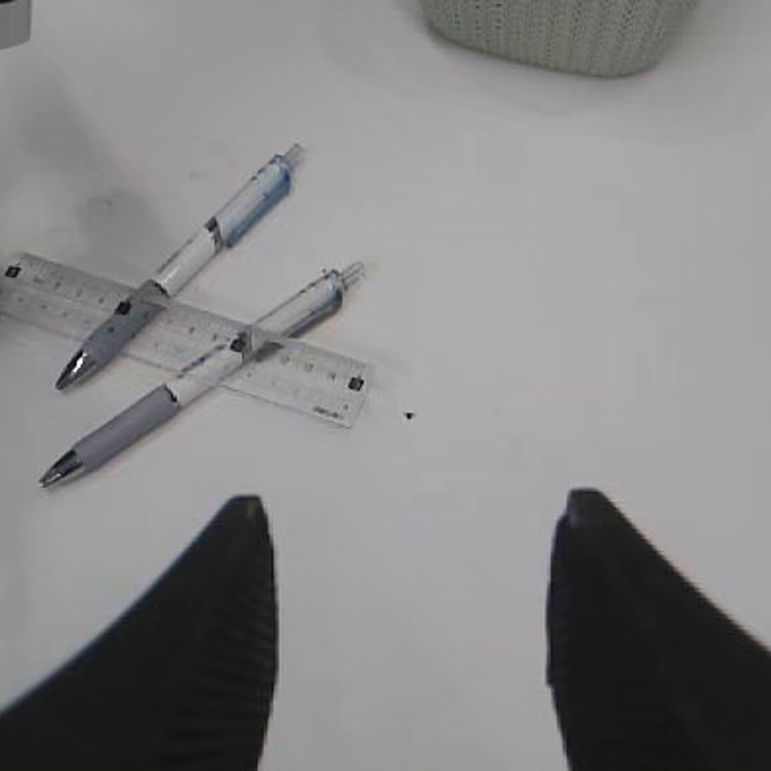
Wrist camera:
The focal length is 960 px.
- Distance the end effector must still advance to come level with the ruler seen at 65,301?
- Around 262 millimeters.
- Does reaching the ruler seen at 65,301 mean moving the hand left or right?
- Left.
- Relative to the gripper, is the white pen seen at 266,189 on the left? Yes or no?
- Yes.
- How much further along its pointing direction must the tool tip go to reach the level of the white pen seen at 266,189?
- Around 313 millimeters.
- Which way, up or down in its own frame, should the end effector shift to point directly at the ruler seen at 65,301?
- Down.
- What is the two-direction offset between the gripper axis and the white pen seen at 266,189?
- Left by 57 millimeters, down by 51 millimeters.
